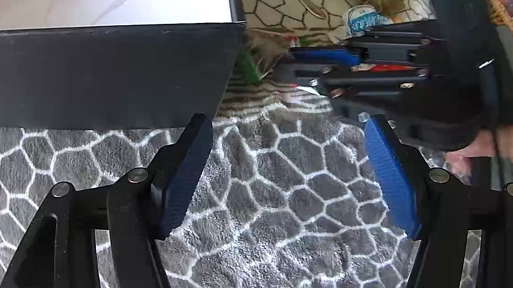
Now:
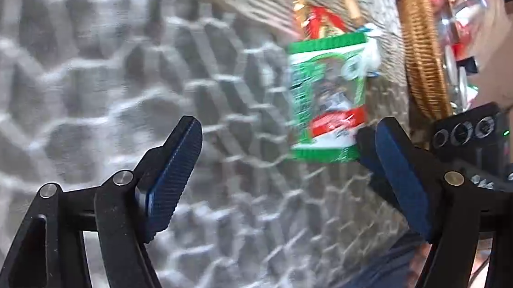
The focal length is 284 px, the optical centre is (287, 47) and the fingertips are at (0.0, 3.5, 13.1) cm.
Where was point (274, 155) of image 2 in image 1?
[376, 215]
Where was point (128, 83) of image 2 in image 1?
[236, 215]
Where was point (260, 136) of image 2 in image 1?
[360, 205]
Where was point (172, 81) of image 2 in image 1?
[270, 199]
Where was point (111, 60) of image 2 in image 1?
[219, 204]
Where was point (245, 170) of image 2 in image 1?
[353, 237]
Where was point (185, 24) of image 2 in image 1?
[264, 152]
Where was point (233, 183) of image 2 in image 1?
[345, 250]
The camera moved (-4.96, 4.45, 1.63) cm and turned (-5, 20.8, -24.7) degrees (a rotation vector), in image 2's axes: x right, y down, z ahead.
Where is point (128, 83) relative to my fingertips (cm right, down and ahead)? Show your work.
In image 1: (236, 215)
Lens distortion: large, but it has little effect on this depth
Corrected for the turn = (236, 215) rotated by (5, -20.8, 24.7) degrees = (50, 147)
Disparity in x = 50 - 128 = -78 px
Pixels from centre = 50 - 287 = -237 px
Depth = (focal length * move right - pixels from centre * move ahead) / disparity = (284 * (-4.96) - (-237) * 1.63) / (-78) = (-1408.64 - (-386.31)) / (-78) = -1022.33 / (-78) = 13.1 cm
Right of the camera ~ -8.4 cm
Down from the camera ~ 1.9 cm
From the fingertips = (right, down, depth) - fingertips = (-8.4, 1.9, 13.1) - (0.0, 3.5, 13.1) = (-8.4, -1.6, 0.0) cm
Is that point where the fingertips would close? no
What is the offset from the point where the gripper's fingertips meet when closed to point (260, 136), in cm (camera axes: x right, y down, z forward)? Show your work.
In image 1: (360, 205)
Lens distortion: large, but it has little effect on this depth
Corrected for the turn = (360, 205) rotated by (5, -20.8, 24.7) degrees = (192, 170)
Disparity in x = 192 - 260 = -68 px
Pixels from centre = 192 - 287 = -95 px
Depth = (focal length * move right - pixels from centre * move ahead) / disparity = (284 * (-4.96) - (-95) * 1.63) / (-68) = (-1408.64 - (-154.85)) / (-68) = -1253.79 / (-68) = 18.4 cm
Right of the camera ~ -1.8 cm
Down from the camera ~ 6.1 cm
From the fingertips = (right, down, depth) - fingertips = (-1.8, 6.1, 18.4) - (0.0, 3.5, 13.1) = (-1.8, 2.6, 5.3) cm
Is that point where the fingertips would close? no
